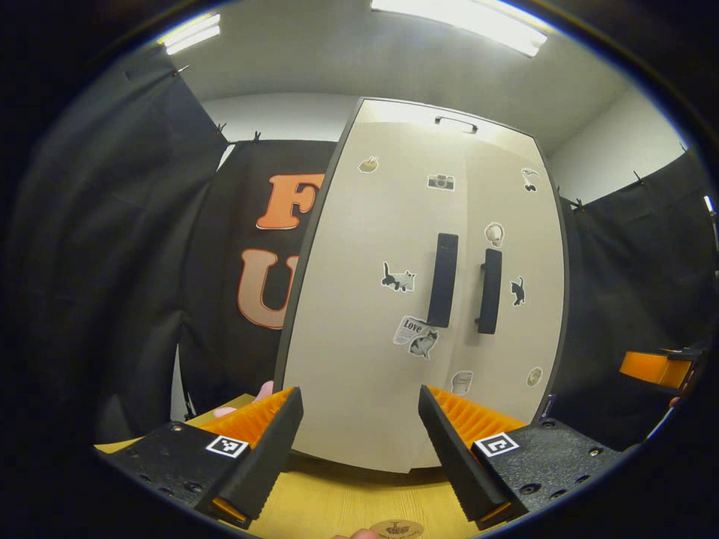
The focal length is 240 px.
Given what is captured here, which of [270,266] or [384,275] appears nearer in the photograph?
[384,275]

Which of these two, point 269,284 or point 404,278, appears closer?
point 404,278

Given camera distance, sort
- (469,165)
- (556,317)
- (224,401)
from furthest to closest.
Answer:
1. (224,401)
2. (469,165)
3. (556,317)

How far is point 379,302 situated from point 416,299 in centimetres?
6.1

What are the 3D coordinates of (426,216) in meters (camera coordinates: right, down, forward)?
(0.118, -0.106, 0.402)

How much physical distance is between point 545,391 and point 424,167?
577mm

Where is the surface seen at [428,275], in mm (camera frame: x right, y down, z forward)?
(113, 12, 379)

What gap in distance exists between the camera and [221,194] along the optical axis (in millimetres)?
872

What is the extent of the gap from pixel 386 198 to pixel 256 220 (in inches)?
26.28

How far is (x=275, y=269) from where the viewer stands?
34.26 inches

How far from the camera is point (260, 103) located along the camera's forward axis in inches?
43.76

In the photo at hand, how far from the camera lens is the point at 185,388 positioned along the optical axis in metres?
0.728

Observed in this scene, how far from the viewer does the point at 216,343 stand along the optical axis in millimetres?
843

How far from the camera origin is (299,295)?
39.5 cm

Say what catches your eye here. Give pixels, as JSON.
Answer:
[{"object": "cabinet", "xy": [364, 389]}]

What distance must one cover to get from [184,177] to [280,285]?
2.057 feet

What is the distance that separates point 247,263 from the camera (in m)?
0.874

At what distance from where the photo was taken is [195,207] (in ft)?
2.584
